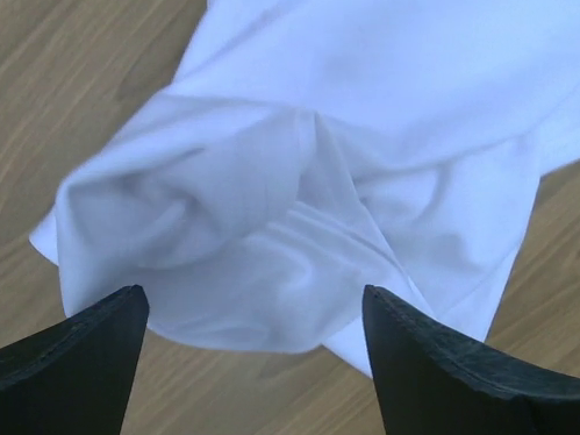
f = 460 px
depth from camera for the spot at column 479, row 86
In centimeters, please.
19.4cm
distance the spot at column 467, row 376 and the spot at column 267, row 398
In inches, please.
7.5in
